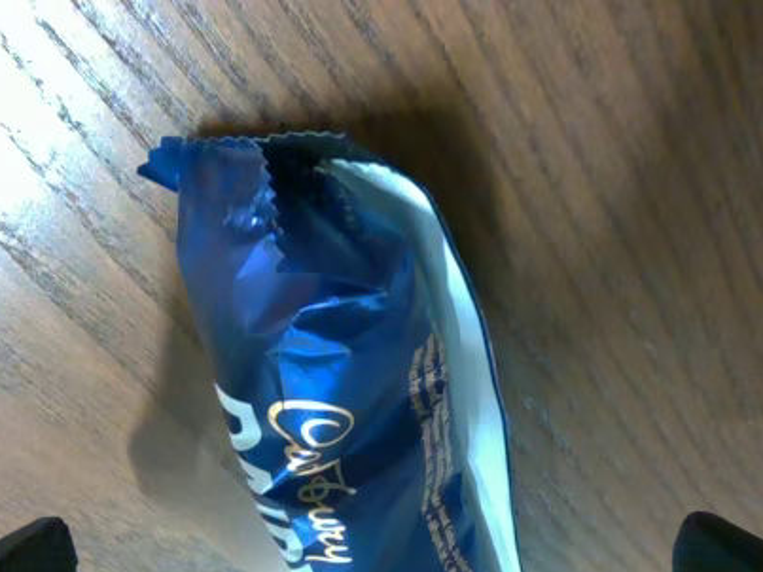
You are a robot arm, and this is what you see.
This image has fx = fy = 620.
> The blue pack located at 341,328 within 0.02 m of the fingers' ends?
no
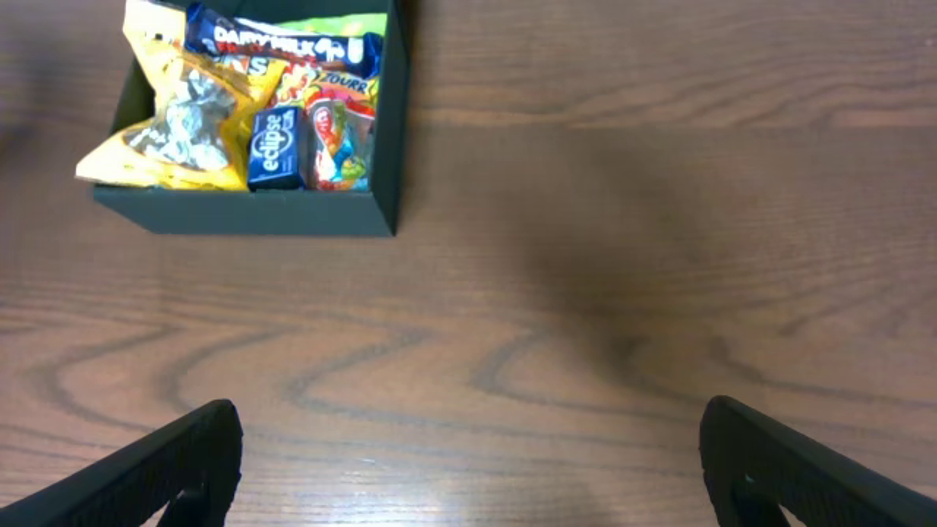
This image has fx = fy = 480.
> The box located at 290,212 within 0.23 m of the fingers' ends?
no
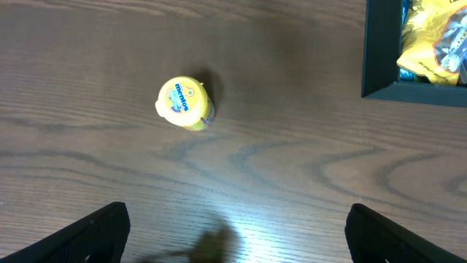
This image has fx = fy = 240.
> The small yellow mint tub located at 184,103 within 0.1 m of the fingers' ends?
no
